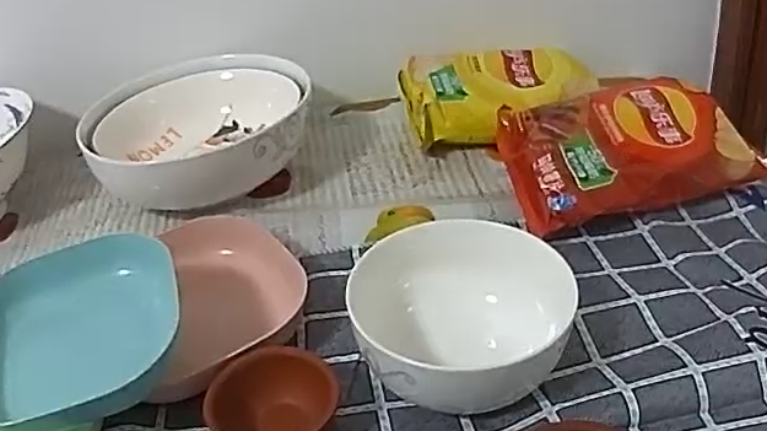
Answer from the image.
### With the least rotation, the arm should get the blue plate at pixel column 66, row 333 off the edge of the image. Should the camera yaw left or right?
right

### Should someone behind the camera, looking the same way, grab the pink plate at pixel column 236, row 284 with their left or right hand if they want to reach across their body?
right

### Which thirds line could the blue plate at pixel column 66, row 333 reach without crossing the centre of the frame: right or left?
left

